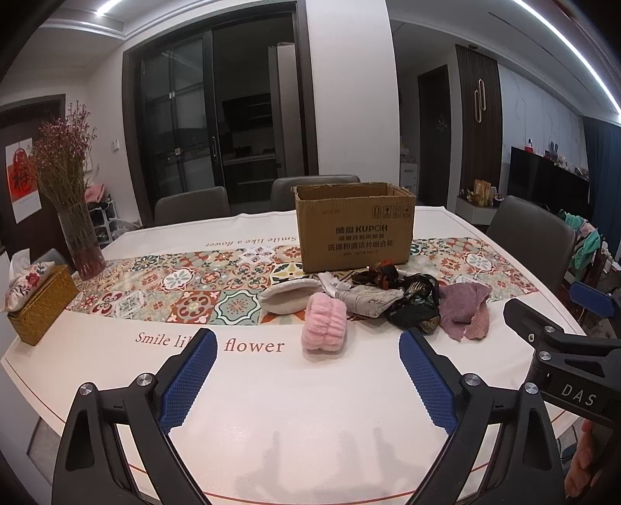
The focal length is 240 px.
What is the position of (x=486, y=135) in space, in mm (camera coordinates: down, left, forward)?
(-1507, -2093, 1892)

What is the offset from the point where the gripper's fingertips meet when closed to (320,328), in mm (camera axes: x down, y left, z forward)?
(45, -16, 162)

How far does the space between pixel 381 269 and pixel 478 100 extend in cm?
285.6

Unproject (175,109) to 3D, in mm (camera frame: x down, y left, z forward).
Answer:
(-1217, 1045, 1372)

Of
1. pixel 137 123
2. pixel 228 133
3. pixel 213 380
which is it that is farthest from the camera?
pixel 228 133

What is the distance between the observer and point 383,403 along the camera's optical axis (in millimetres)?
234

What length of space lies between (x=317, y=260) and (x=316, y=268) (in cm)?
1.9

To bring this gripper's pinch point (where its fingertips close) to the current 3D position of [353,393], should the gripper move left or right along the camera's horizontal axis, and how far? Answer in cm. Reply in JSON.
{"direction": "right", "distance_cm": 5.5}

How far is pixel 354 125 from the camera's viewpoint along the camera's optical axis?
1.400 m

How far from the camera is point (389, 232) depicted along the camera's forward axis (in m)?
0.448

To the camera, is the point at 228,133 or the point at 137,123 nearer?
the point at 137,123

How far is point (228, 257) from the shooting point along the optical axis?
22.89 inches

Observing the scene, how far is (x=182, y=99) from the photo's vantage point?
1333 millimetres

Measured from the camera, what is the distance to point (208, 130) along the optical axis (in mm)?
1471

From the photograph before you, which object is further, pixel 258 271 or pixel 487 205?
pixel 487 205

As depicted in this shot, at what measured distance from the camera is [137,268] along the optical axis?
1.871 feet

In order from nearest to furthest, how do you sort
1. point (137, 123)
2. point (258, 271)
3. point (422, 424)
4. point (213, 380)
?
point (422, 424), point (213, 380), point (258, 271), point (137, 123)

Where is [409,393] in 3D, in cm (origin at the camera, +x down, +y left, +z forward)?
(15.6, -12.3, 24.0)

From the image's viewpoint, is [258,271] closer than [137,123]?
Yes

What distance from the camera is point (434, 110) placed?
2.494 m

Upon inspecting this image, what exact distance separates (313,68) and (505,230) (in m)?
1.474

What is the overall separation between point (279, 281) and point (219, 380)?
0.239 metres

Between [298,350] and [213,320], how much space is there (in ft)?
0.528

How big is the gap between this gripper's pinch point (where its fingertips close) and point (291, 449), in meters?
0.172

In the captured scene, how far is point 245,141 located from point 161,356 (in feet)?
12.086

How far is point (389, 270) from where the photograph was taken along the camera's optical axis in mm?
368

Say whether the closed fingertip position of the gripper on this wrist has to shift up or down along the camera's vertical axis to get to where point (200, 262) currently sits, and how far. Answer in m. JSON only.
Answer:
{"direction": "up", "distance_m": 0.041}
